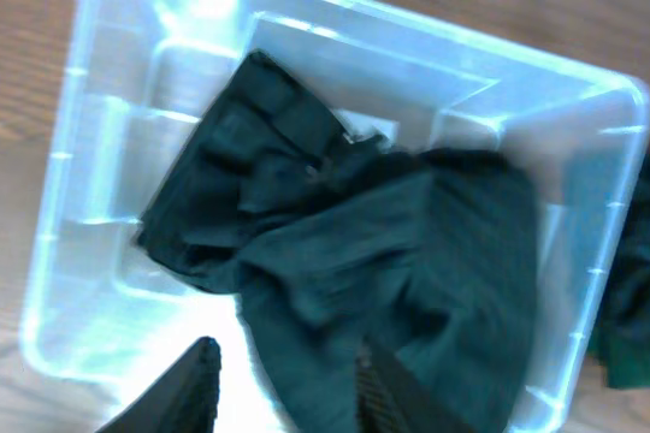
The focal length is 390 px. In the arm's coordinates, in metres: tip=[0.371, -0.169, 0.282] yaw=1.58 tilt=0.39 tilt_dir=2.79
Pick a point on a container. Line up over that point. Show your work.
Container: pixel (421, 78)
Going straight down, the gripper lands at: (237, 237)
Gap right in the picture ≈ 0.153 m
Gap up in the picture ≈ 0.131 m
Picture right, in the arm's axes = (cos(yaw), sin(yaw)) = (cos(1.58), sin(1.58)) = (-0.009, 1.000)
Picture up, in the arm's axes = (-sin(yaw), cos(yaw)) = (-1.000, -0.009)
Move = gap right * picture right + gap up * picture up = 0.153 * (-0.009, 1.000) + 0.131 * (-1.000, -0.009) = (-0.132, 0.152) m
Goal = tip + move = (0.371, -0.169) + (-0.132, 0.152) = (0.239, -0.017) m
Distance to move = sqrt((-0.132)^2 + 0.152^2) = 0.201 m
Already lined up (within 0.02 m)? 0.201 >= 0.02, so no
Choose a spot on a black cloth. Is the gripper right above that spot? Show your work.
Black cloth: pixel (367, 242)
Going straight down, the gripper lands at: (237, 237)
Gap right in the picture ≈ 0.093 m
Gap up in the picture ≈ -0.001 m
Picture right, in the arm's axes = (cos(yaw), sin(yaw)) = (cos(1.58), sin(1.58)) = (-0.009, 1.000)
Picture up, in the arm's axes = (-sin(yaw), cos(yaw)) = (-1.000, -0.009)
Move = gap right * picture right + gap up * picture up = 0.093 * (-0.009, 1.000) + (-0.001) * (-1.000, -0.009) = (0.000, 0.093) m
Goal = tip + move = (0.371, -0.169) + (0.000, 0.093) = (0.371, -0.076) m
Distance to move = sqrt(0.000^2 + 0.093^2) = 0.093 m
Lined up (within 0.02 m)? 0.093 >= 0.02, so no
